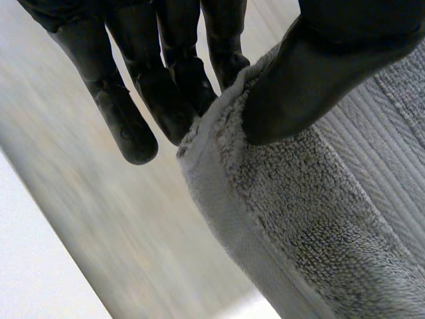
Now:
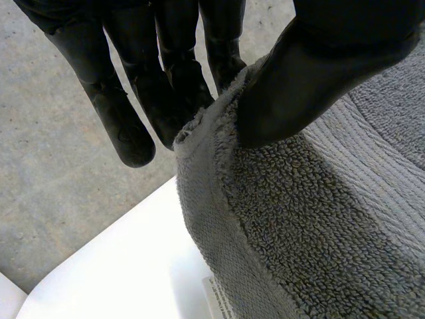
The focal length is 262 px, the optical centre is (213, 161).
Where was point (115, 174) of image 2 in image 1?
[237, 272]
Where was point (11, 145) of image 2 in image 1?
[157, 241]
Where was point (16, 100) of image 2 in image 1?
[165, 203]
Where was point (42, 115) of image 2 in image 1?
[182, 216]
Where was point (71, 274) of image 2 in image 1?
out of view
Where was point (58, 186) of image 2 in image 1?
[189, 279]
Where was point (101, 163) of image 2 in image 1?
[227, 261]
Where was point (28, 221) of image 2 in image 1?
[161, 309]
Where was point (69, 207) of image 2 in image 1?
[195, 300]
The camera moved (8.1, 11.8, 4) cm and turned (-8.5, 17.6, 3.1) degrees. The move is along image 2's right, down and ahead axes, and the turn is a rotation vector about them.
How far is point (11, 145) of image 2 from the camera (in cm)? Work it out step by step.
In image 1: (157, 241)
Lens distortion: small
Without the rotation = (157, 241) rotated by (8.5, -17.6, -3.1) degrees = (72, 212)
Disparity in y = 212 - 145 = 67 px
Pixels from centre = 212 - 161 = 51 px
Depth = (focal length · move down - pixels from centre · move ahead) / disparity = (262 · 11.8 - 51 · 4) / 67 = (3091.6 - 204) / 67 = 2887.6 / 67 = 43.1 cm
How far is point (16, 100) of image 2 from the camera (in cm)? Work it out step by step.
In image 1: (165, 203)
Lens distortion: small
Without the rotation = (165, 203) rotated by (8.5, -17.6, -3.1) degrees = (77, 171)
Disparity in y = 171 - 100 = 71 px
Pixels from centre = 171 - 161 = 10 px
Depth = (focal length · move down - pixels from centre · move ahead) / disparity = (262 · 11.8 - 10 · 4) / 71 = (3091.6 - 40) / 71 = 3051.6 / 71 = 43.0 cm
